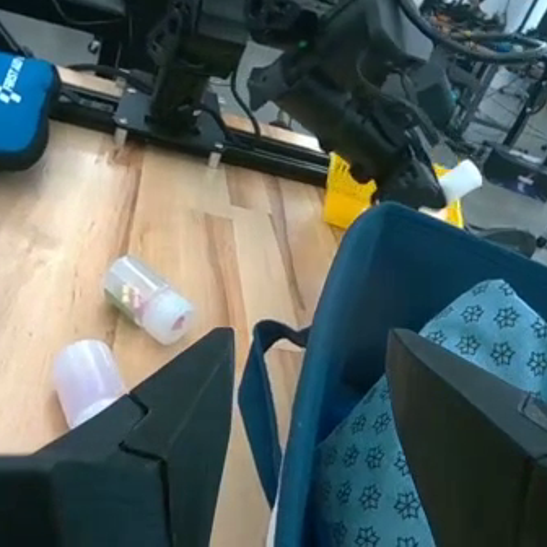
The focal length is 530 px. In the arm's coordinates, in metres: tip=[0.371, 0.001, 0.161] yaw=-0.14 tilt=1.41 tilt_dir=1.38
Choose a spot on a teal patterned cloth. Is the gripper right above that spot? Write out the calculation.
Teal patterned cloth: pixel (487, 328)
Spot straight below the gripper: below the image
Offset right in the image: about 0.097 m
Offset up in the image: about 0.092 m
Image right, in the arm's axes = (cos(yaw), sin(yaw)) = (cos(-0.14), sin(-0.14)) = (0.990, -0.140)
Image up, in the arm's axes = (-sin(yaw), cos(yaw)) = (0.140, 0.990)
Move = offset right * image right + offset up * image up = 0.097 * (0.990, -0.140) + 0.092 * (0.140, 0.990) = (0.109, 0.077) m
New position = tip + move = (0.371, 0.001) + (0.109, 0.077) = (0.480, 0.078) m
Distance to move = sqrt(0.109^2 + 0.077^2) = 0.133 m
Lined up (within 0.02 m)? 0.133 >= 0.02, so no
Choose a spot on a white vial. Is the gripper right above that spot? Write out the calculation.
White vial: pixel (142, 295)
Spot straight below the gripper: below the image
Offset right in the image: about -0.051 m
Offset up in the image: about 0.200 m
Image right, in the arm's axes = (cos(yaw), sin(yaw)) = (cos(-0.14), sin(-0.14)) = (0.990, -0.140)
Image up, in the arm's axes = (-sin(yaw), cos(yaw)) = (0.140, 0.990)
Move = offset right * image right + offset up * image up = -0.051 * (0.990, -0.140) + 0.200 * (0.140, 0.990) = (-0.022, 0.205) m
New position = tip + move = (0.371, 0.001) + (-0.022, 0.205) = (0.349, 0.206) m
Distance to move = sqrt((-0.022)^2 + 0.205^2) = 0.206 m
Lined up (within 0.02 m)? 0.206 >= 0.02, so no
